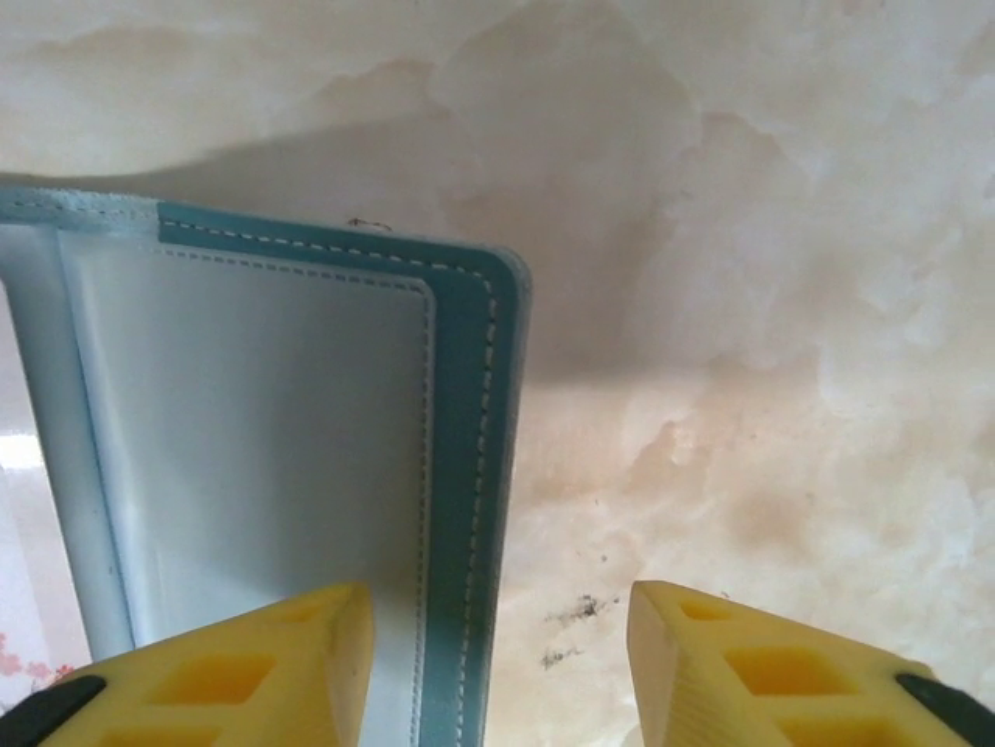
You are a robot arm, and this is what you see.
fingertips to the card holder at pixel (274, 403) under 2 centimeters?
Nope

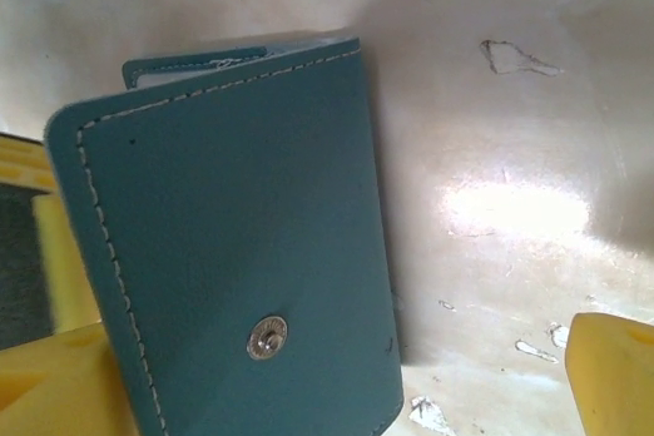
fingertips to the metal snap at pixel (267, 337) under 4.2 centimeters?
Yep

